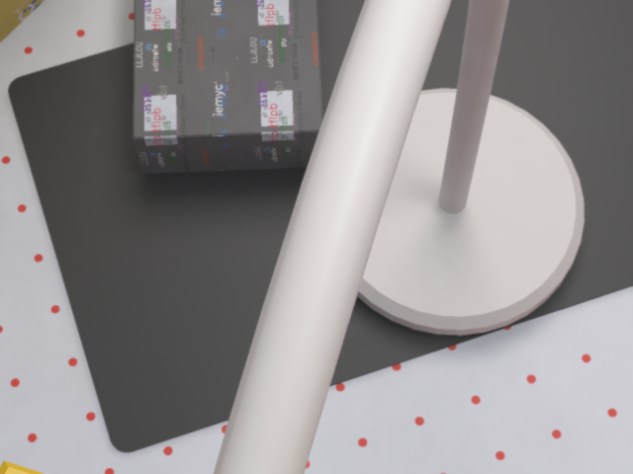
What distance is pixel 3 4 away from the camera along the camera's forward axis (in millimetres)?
747

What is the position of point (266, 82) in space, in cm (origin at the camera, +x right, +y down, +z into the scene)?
(-2.5, -7.7, 70.9)

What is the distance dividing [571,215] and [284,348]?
0.497m

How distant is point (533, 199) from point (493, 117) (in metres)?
0.050

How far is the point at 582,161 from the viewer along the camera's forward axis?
2.420ft

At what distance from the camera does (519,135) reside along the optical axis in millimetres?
723

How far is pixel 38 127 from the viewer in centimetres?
74.7

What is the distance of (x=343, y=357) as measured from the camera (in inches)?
27.46

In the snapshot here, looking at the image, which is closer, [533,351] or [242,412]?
[242,412]

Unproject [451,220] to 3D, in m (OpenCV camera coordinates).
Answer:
(0.067, -0.008, 0.706)

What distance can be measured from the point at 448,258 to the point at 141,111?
0.548ft

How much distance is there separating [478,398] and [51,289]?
0.218 meters

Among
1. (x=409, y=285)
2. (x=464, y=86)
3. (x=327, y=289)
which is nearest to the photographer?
(x=327, y=289)

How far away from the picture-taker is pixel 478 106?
592 mm

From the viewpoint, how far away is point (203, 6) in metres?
0.727

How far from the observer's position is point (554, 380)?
695 millimetres

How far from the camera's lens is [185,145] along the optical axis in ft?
2.321

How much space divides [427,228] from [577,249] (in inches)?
2.93

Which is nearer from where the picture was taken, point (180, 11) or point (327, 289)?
point (327, 289)

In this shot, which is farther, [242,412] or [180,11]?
[180,11]

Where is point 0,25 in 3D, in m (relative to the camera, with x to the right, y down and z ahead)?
(-0.168, -0.112, 0.757)

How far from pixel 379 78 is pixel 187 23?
499mm

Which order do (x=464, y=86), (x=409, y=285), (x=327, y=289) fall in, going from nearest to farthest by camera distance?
1. (x=327, y=289)
2. (x=464, y=86)
3. (x=409, y=285)
